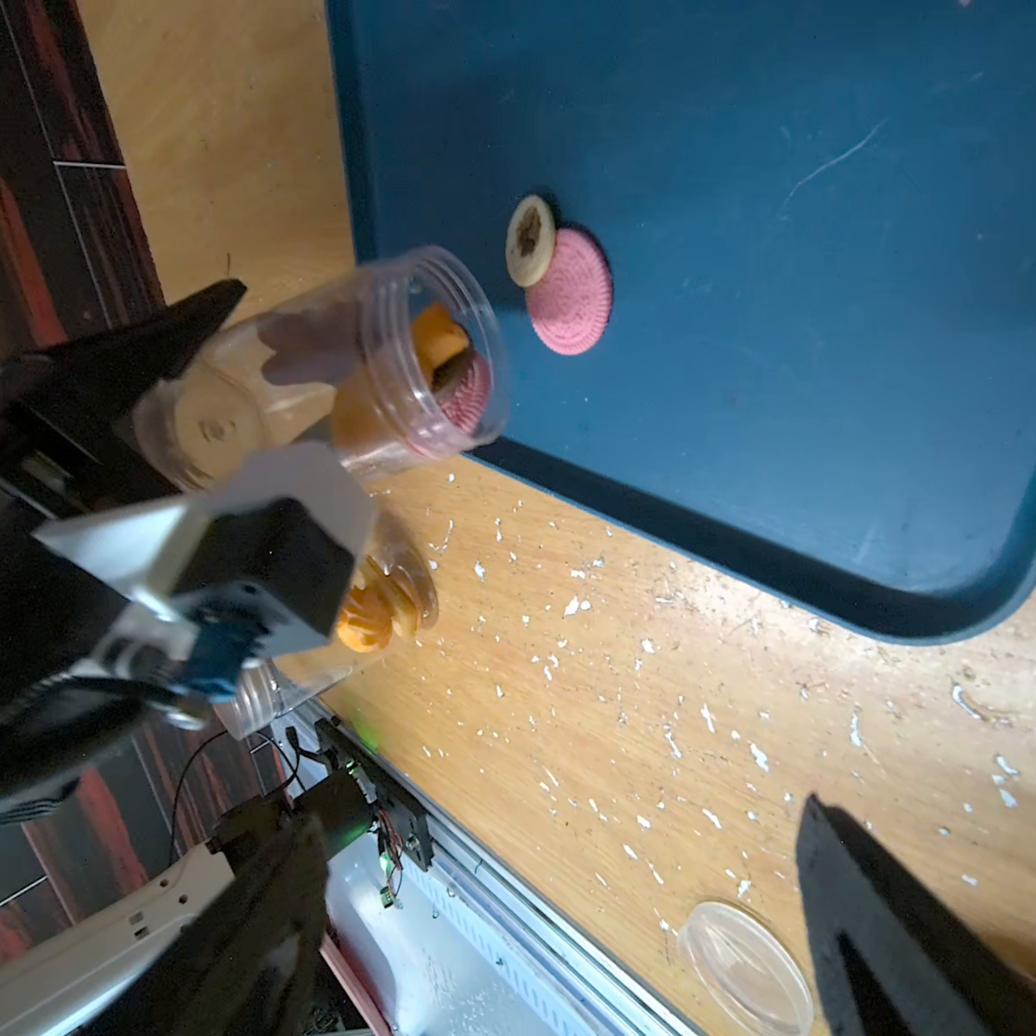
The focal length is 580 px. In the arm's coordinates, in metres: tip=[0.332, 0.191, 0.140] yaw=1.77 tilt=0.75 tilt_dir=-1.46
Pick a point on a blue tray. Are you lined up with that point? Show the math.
Blue tray: at (883, 359)
Spot straight below the gripper: (844, 557)
Offset right in the image ≈ 0.000 m
Offset up in the image ≈ 0.058 m
Image right, in the arm's axes = (cos(yaw), sin(yaw)) = (cos(1.77), sin(1.77)) = (-0.198, 0.980)
Image up, in the arm's axes = (-sin(yaw), cos(yaw)) = (-0.980, -0.198)
Move = offset right × image right + offset up × image up = 0.000 × (-0.198, 0.980) + 0.058 × (-0.980, -0.198) = (-0.057, -0.011) m
New position = tip + move = (0.332, 0.191) + (-0.057, -0.011) = (0.275, 0.180) m
Distance to move = √((-0.057)² + (-0.011)²) = 0.058 m
Lined up (within 0.02 m)? 0.058 ≥ 0.02, so no
